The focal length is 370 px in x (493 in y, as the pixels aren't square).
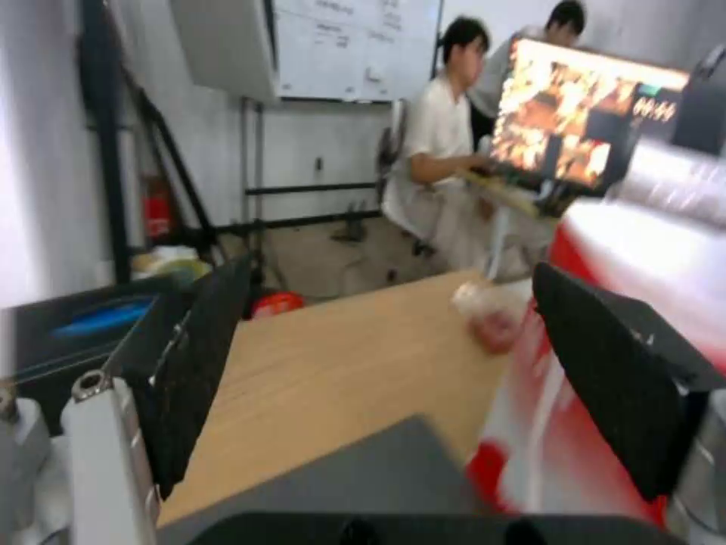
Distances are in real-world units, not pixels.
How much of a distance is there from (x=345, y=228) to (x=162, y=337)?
3547 millimetres

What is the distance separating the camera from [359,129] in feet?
11.93

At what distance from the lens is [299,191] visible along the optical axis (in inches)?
134.26

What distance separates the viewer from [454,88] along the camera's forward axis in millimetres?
2245

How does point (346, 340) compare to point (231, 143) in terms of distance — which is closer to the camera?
point (346, 340)

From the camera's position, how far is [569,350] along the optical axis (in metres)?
0.11

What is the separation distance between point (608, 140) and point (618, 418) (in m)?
1.72

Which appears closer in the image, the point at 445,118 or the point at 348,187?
the point at 445,118

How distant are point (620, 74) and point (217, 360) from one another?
1810 millimetres

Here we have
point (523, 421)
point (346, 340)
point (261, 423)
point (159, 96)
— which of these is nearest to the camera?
point (523, 421)

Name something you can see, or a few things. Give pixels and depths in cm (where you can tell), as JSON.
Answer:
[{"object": "knotted clear bag", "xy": [488, 319]}, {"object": "takeout bag", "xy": [582, 446], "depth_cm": 31.4}]

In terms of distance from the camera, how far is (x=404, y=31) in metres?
3.30

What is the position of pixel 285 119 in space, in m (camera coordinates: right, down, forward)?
(-0.675, -1.019, 3.222)

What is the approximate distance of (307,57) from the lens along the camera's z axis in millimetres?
2944

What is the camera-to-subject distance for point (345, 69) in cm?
313.5

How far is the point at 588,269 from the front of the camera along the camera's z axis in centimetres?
30.5

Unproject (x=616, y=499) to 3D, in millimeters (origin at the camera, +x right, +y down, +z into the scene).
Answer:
(198, 132, 286)

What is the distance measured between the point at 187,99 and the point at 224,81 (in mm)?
1266
